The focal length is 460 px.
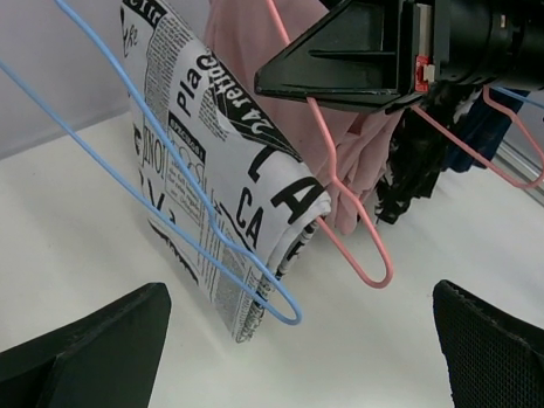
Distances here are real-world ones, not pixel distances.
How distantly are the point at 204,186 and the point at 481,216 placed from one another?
509 millimetres

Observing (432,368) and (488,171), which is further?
(488,171)

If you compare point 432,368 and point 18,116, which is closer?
point 432,368

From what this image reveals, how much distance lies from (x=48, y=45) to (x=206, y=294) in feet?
1.226

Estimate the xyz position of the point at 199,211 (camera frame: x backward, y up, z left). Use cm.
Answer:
(-44.0, -0.7, 6.9)

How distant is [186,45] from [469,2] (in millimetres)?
213

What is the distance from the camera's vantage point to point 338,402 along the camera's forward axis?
52.0 centimetres

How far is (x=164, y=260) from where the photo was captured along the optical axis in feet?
1.968

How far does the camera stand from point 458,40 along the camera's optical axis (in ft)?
0.854

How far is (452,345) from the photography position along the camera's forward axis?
0.127 metres

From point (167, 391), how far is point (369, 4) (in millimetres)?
437

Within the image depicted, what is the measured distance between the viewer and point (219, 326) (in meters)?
0.556

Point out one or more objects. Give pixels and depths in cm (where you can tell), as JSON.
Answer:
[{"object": "newsprint trousers", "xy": [220, 187], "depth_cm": 38.7}, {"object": "empty blue hanger", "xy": [186, 237]}, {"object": "dusty pink trousers", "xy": [254, 18]}, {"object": "pink hanger", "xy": [367, 225]}]

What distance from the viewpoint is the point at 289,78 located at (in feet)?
0.849

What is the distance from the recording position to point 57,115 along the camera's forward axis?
665mm

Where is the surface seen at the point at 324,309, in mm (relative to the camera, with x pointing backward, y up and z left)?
(-590, -138, -69)

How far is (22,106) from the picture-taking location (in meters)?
0.634

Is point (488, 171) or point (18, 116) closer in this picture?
point (18, 116)
